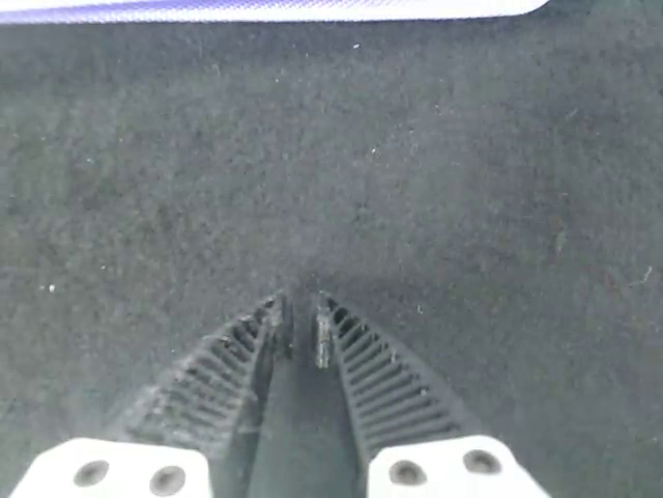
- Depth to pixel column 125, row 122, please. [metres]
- 0.14 metres
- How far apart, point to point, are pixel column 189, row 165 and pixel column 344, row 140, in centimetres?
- 5 centimetres
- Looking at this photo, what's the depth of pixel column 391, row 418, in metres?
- 0.09 metres
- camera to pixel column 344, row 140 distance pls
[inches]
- 6 inches
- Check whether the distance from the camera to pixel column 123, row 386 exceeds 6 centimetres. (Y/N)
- Y
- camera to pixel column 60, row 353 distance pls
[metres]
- 0.13 metres
